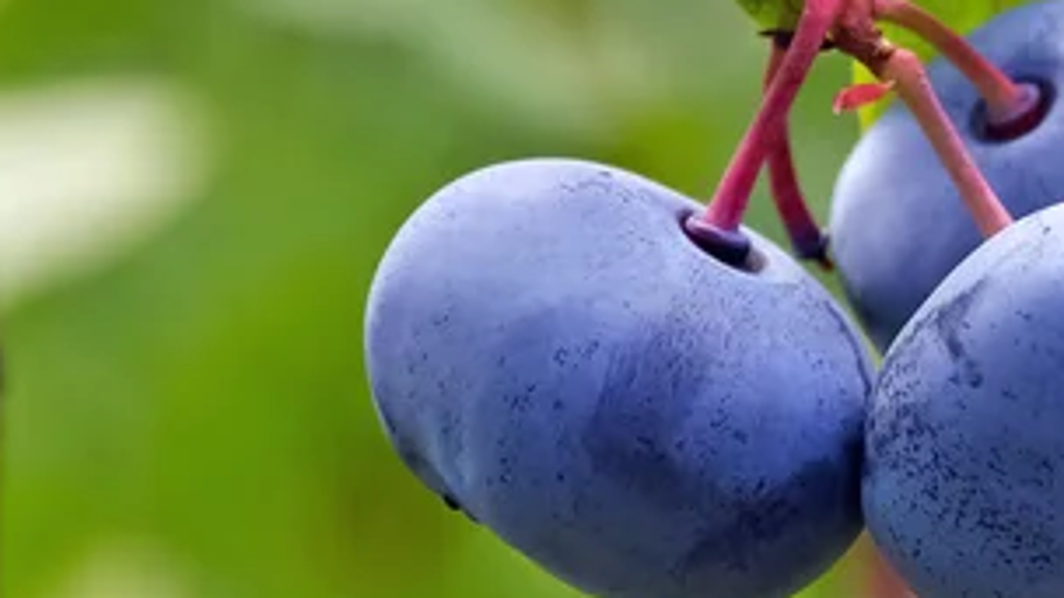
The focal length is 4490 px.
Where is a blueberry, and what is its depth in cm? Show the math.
Pixel: (621, 389)
Opposite edges: (393, 243), (855, 536)
Size in pixels = √((855 - 393)² + (536 - 243)²) = 547 px
True size ≈ 1.4 cm
Depth = focal length · true size / size in pixels = 4490 · 1.4 / 547 = 11.5 cm
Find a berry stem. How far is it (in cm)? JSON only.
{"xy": [775, 110], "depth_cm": 11.8}
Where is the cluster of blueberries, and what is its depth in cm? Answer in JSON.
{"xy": [985, 386], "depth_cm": 11.3}
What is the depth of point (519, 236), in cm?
11.7
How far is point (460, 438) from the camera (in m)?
0.117
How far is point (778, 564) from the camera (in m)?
0.119
